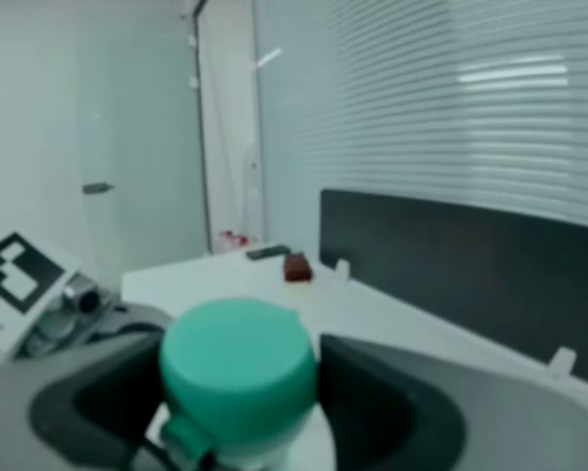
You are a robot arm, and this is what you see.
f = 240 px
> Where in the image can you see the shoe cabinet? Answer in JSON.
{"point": null}
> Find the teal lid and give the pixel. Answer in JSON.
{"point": [236, 371]}
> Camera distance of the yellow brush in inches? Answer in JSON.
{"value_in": null}
